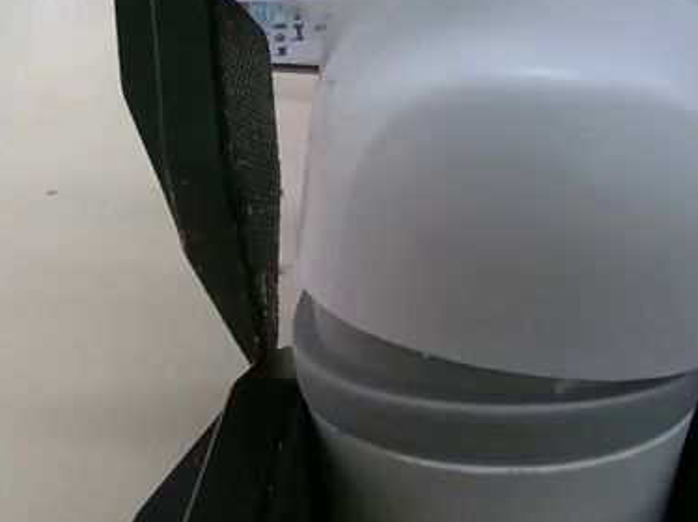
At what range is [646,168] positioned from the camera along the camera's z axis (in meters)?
0.056

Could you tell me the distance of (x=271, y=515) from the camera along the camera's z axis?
0.061 meters

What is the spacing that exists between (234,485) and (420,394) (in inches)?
0.71

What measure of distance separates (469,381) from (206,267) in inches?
1.46

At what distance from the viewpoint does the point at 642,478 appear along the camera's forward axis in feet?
0.218

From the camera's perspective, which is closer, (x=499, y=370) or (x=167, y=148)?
(x=499, y=370)

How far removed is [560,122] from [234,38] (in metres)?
0.046

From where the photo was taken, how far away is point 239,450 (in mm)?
68

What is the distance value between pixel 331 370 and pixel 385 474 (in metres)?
0.011

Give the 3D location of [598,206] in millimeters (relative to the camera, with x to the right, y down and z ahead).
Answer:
(20, -4, 57)

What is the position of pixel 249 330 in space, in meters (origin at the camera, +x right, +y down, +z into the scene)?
(-0.012, 0.008, 0.088)

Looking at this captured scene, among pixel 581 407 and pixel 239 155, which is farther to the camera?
pixel 239 155

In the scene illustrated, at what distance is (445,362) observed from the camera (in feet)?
0.202

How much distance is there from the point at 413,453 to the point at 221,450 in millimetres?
18

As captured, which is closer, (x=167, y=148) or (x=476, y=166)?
(x=476, y=166)

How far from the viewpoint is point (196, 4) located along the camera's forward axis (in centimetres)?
8.4

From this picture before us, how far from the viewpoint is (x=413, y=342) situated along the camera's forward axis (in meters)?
0.061

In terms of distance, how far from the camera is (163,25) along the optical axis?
0.083 meters

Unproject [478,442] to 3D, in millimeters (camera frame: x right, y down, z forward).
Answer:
(11, 16, 62)

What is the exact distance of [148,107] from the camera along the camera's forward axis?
0.083m
